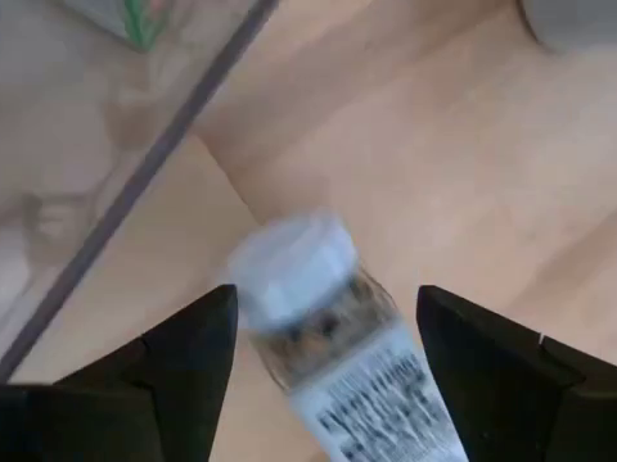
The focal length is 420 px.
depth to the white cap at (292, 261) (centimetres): 12.7
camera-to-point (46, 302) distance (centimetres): 12.9
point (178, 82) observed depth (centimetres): 12.9
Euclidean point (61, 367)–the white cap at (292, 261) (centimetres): 8.5
